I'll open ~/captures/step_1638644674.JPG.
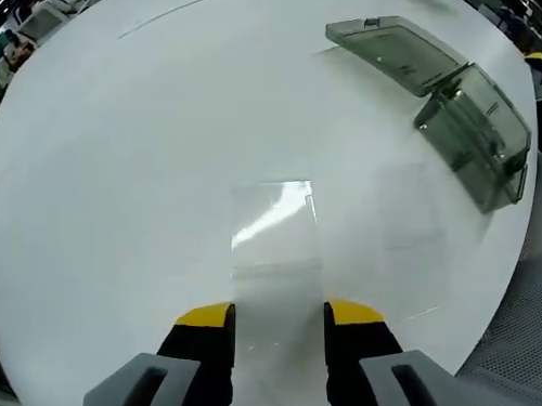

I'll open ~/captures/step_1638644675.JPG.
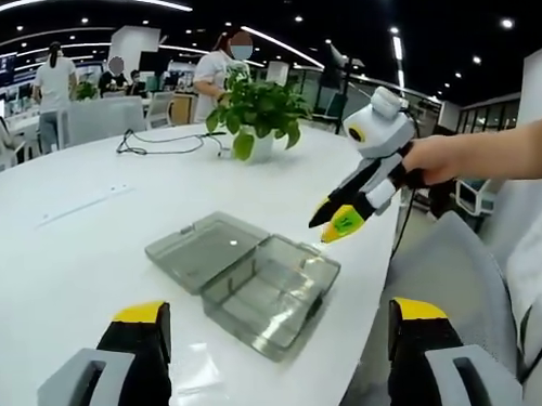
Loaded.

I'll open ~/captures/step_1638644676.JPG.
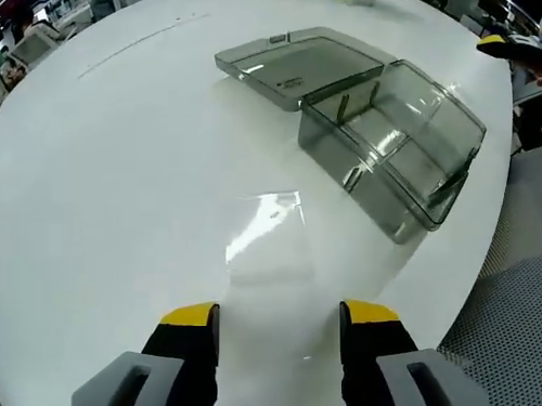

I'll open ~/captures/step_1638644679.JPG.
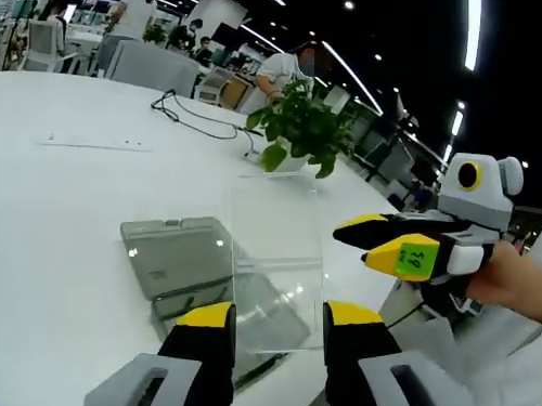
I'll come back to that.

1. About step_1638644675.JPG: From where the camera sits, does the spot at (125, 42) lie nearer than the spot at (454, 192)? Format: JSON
{"value": false}
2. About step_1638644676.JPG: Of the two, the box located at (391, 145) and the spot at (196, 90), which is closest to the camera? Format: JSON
{"value": "box located at (391, 145)"}
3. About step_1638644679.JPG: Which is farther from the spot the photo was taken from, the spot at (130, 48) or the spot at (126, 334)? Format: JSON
{"value": "spot at (130, 48)"}
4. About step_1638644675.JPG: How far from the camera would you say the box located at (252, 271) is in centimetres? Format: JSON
{"value_cm": 31.5}
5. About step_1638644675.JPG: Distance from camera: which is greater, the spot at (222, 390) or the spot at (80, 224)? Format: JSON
{"value": "spot at (80, 224)"}
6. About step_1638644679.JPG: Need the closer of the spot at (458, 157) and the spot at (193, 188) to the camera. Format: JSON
{"value": "spot at (458, 157)"}
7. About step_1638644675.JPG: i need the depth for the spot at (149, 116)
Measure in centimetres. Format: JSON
{"value_cm": 234.8}
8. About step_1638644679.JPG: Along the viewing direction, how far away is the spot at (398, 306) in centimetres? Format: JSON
{"value_cm": 185.6}
